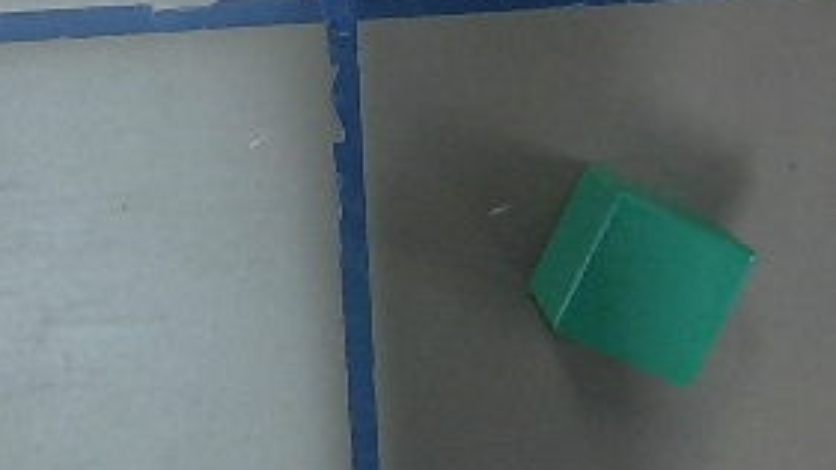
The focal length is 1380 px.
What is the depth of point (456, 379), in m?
0.490
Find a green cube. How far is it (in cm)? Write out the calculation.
Location: (638, 281)
Edge pixels: (553, 236), (722, 324)
Span in the image = sqrt((722 - 553)^2 + (324 - 236)^2) = 191 px
Physical span ≈ 6.0 cm
Depth = focal length * physical span / span in the image = 1380 * 6.0 / 191 = 43.4 cm
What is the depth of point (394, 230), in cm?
48.1
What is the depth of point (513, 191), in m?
0.480
